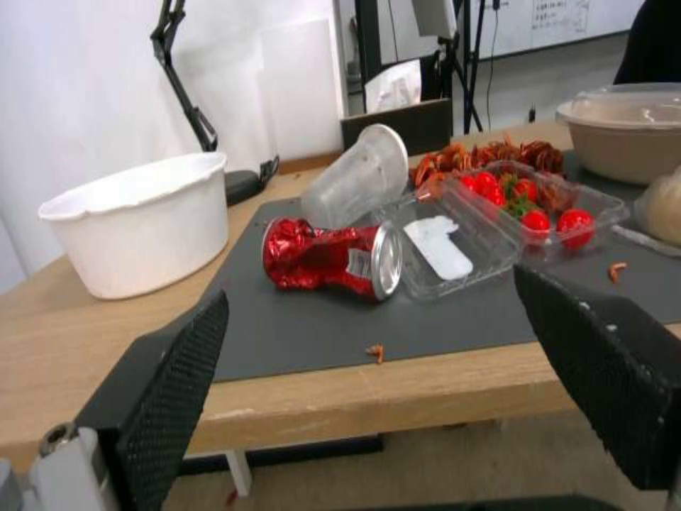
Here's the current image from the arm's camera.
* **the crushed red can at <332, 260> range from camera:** 329 millimetres.
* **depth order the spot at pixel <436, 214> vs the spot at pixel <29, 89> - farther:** The spot at pixel <29, 89>.
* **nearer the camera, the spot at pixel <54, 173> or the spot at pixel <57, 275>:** The spot at pixel <57, 275>.
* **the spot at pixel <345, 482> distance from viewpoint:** 1045 millimetres.
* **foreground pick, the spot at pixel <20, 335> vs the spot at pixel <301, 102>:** The spot at pixel <20, 335>.
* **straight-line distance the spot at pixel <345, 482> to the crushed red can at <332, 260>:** 878 millimetres.
